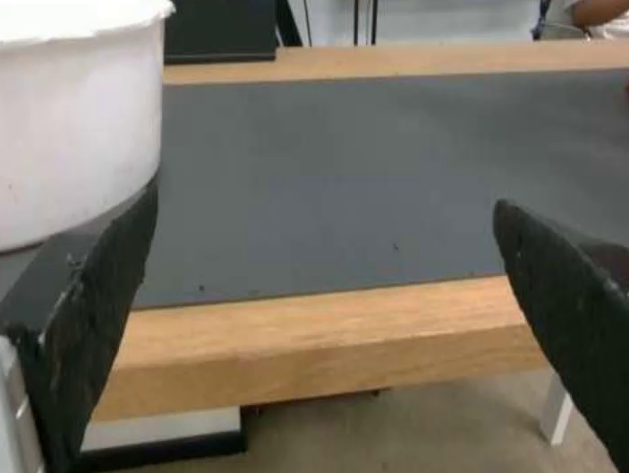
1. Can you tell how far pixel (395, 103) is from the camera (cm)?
48.9 cm.
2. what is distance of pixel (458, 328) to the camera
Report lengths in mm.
212 mm.
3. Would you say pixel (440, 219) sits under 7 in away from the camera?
No.
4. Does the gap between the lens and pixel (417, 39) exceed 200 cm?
Yes.
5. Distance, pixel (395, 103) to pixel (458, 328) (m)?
0.313 m.
